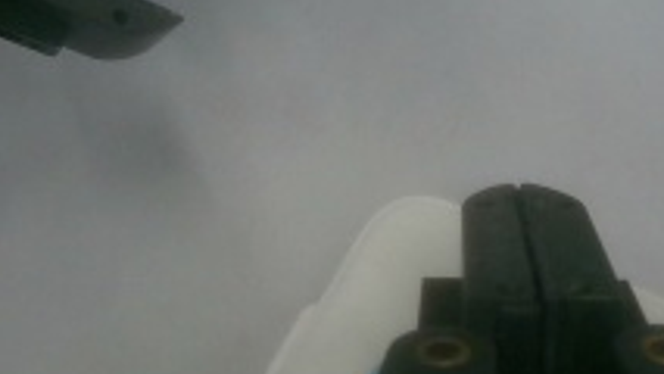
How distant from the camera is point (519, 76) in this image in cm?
16.7

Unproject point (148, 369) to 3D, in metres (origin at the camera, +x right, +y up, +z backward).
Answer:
(-0.038, -0.038, -0.151)

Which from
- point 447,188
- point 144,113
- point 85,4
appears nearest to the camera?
point 85,4

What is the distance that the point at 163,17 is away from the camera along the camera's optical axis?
0.463 ft

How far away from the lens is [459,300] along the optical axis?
3.37 inches

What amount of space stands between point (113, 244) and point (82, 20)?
52mm

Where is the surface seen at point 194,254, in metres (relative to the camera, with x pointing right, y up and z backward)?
(-0.030, -0.015, -0.160)

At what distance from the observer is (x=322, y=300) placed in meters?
0.123

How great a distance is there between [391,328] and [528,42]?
91mm

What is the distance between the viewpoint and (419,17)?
179mm

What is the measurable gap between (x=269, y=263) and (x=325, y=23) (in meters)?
0.067

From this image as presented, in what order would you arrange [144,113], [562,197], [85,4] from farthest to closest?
[144,113] → [85,4] → [562,197]

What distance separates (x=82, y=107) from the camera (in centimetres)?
18.2

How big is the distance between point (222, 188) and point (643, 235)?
0.099m

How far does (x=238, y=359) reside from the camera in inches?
5.87

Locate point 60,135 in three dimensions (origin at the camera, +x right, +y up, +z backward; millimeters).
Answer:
(-64, 12, -179)

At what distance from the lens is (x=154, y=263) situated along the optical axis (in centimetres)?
16.1

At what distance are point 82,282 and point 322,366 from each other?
7.0 centimetres

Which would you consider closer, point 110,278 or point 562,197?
point 562,197

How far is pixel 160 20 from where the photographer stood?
5.55 inches

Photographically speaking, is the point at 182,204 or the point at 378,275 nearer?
the point at 378,275

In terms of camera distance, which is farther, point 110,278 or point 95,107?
point 95,107

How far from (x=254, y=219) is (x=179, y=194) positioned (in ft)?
0.063
